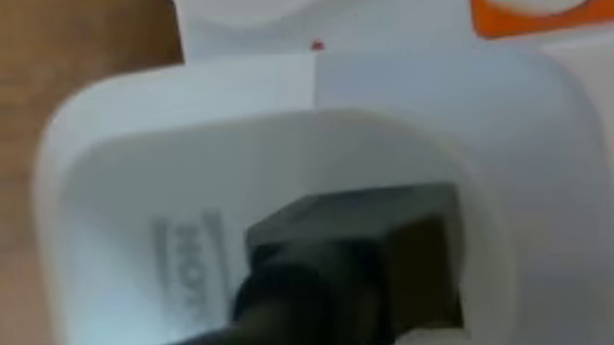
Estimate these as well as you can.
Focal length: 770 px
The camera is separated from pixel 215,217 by 8.7 cm.
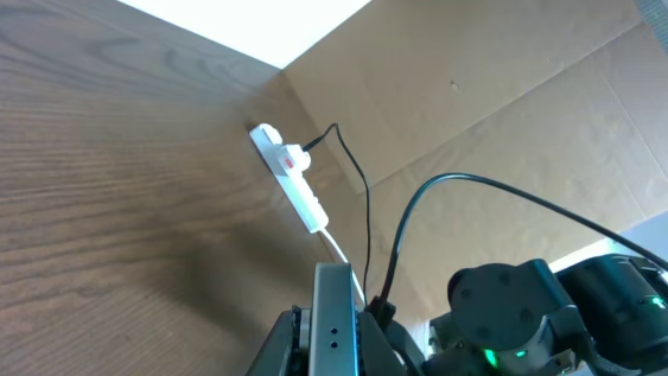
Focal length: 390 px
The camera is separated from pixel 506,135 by 95.2 cm.
